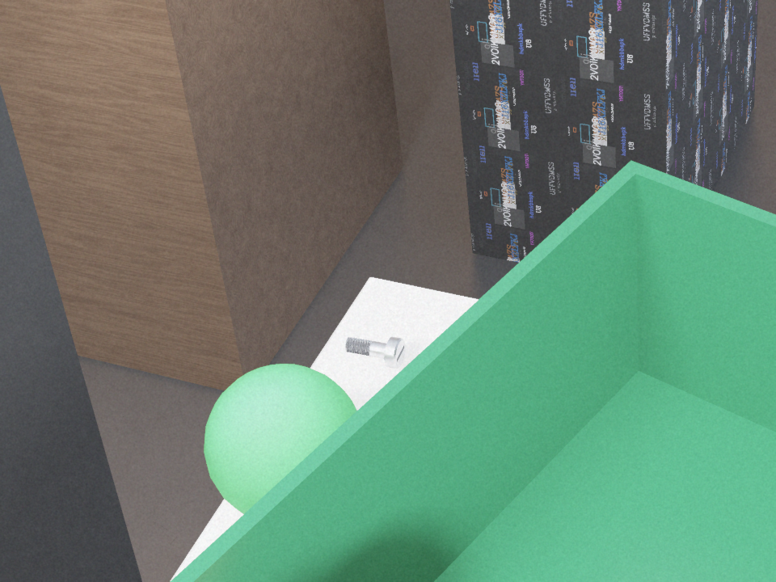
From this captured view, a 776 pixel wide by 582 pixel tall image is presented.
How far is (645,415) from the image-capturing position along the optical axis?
839 millimetres

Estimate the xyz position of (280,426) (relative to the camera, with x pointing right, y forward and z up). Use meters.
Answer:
(-0.046, 0.768, -0.057)

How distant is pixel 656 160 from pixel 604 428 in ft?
4.491

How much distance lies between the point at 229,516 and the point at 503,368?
0.153 meters

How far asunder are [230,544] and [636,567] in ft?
0.674

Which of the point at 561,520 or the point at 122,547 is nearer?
the point at 561,520

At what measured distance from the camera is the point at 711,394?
837 millimetres

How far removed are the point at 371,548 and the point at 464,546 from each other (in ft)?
0.244

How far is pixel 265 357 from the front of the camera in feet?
7.394

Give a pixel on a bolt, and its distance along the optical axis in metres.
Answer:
(379, 349), 0.881 metres

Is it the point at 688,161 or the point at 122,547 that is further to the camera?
the point at 688,161

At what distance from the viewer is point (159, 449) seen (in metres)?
2.177

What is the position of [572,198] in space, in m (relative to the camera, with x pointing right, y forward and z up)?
(0.230, 2.261, 0.115)

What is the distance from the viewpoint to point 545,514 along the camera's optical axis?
79.9 cm

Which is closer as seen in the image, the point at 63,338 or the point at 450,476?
the point at 450,476

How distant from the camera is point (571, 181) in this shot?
224.4cm

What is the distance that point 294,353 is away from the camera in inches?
89.89

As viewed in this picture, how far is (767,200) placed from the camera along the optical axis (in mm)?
2420
